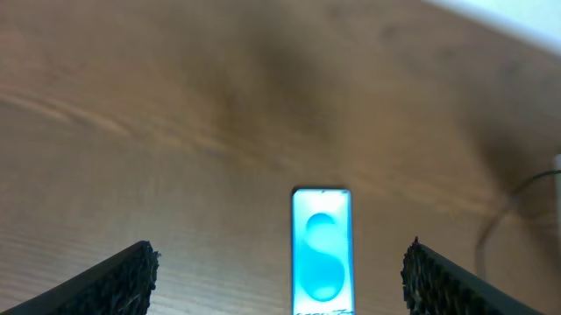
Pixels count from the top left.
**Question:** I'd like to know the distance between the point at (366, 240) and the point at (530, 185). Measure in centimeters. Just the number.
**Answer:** 31.2

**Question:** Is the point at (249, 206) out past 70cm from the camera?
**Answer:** no

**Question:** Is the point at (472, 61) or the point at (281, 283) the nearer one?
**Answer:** point at (281, 283)

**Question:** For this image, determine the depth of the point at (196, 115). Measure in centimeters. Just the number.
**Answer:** 33.7

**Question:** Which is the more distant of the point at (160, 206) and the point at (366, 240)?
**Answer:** point at (366, 240)

